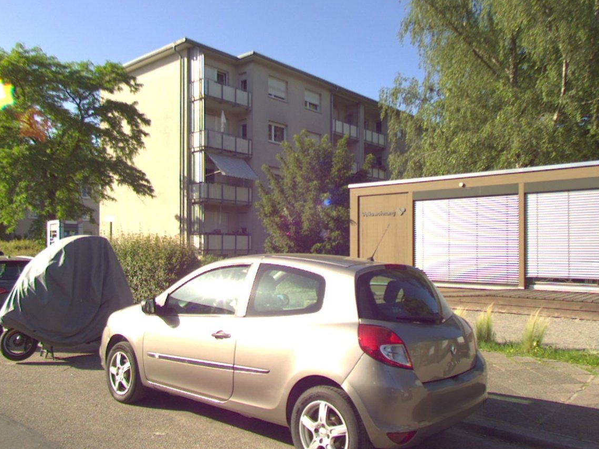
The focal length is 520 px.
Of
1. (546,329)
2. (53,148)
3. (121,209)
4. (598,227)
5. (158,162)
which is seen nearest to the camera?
(546,329)

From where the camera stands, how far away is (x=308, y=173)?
16765 mm

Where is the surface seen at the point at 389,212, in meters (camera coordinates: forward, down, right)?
(14.34, -0.31, 2.41)

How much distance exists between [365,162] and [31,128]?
1571 centimetres

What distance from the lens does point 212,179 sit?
29.5 m

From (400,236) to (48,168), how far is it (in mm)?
15151

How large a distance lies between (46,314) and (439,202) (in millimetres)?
9787

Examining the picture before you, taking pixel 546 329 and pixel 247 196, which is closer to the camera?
pixel 546 329

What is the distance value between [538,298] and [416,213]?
4489 mm

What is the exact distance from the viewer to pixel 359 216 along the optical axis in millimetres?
14988

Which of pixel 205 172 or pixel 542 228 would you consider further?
pixel 205 172

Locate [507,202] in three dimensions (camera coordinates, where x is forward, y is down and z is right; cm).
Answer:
(1246, -48, 478)

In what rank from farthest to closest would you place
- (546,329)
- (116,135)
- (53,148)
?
(116,135)
(53,148)
(546,329)

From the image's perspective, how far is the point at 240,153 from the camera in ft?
95.7

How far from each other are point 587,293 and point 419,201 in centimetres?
442

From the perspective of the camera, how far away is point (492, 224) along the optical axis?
12.7 m

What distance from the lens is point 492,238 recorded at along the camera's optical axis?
12637 millimetres

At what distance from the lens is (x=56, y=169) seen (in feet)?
73.1

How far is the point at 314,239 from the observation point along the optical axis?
16.3m

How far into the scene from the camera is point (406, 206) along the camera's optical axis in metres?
14.1

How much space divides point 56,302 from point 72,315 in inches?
13.4

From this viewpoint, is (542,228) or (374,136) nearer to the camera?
(542,228)

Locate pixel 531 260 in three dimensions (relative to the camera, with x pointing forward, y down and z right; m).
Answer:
(12.10, 0.79, 5.17)
